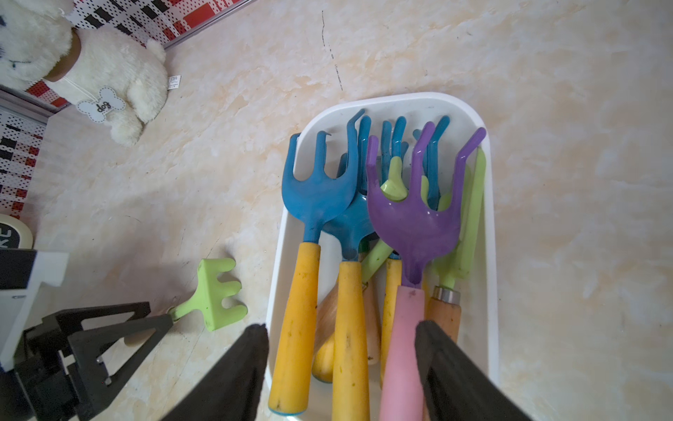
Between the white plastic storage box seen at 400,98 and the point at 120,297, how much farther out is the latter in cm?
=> 14.9 cm.
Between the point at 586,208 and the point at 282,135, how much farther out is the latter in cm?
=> 13.1 cm.
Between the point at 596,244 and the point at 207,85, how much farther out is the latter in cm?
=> 22.4 cm.
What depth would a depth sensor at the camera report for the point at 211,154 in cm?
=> 36.5 cm.
